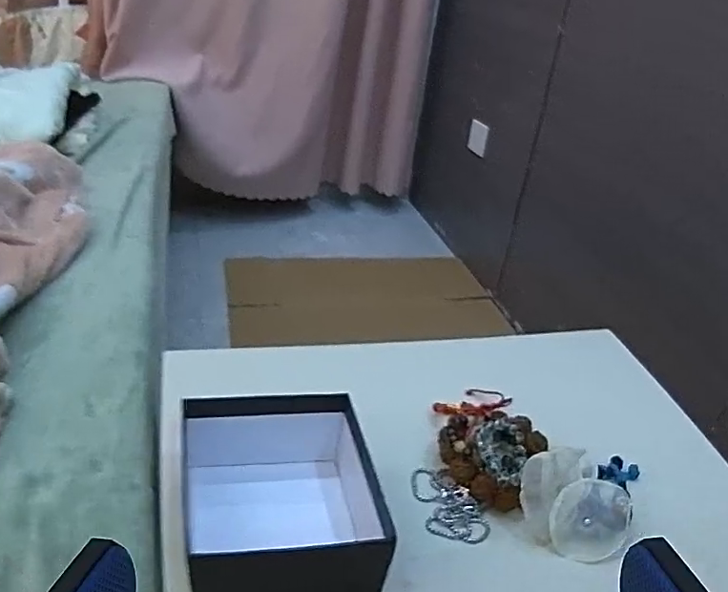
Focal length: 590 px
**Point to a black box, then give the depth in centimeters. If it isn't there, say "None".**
(x=286, y=505), 33.3 cm

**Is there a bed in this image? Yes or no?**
yes

